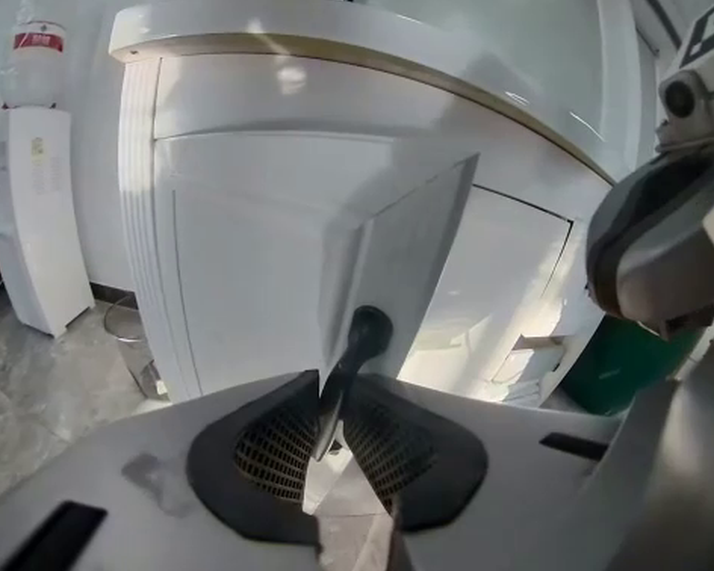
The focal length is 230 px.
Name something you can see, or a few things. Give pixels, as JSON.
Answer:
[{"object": "water dispenser", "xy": [41, 225]}]

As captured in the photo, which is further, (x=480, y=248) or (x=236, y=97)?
(x=480, y=248)

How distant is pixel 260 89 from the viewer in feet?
0.53

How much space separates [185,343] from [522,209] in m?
0.54

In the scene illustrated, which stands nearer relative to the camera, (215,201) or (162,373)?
(215,201)

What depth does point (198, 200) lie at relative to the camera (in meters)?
0.20

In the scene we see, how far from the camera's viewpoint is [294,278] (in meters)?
0.27

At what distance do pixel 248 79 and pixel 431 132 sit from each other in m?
0.20

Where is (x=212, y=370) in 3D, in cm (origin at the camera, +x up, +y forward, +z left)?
(-15.1, 33.1, 23.8)

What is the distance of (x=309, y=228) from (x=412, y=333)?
22.2 centimetres

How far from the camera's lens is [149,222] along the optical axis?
196mm

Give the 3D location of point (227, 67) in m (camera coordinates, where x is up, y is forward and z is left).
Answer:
(0.214, 0.142, 0.121)

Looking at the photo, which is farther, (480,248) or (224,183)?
(480,248)

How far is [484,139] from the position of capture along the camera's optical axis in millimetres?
224

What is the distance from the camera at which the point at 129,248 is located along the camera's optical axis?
0.666ft

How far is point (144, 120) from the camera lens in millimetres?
141

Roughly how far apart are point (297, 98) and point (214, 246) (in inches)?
7.40

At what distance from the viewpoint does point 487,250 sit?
300mm
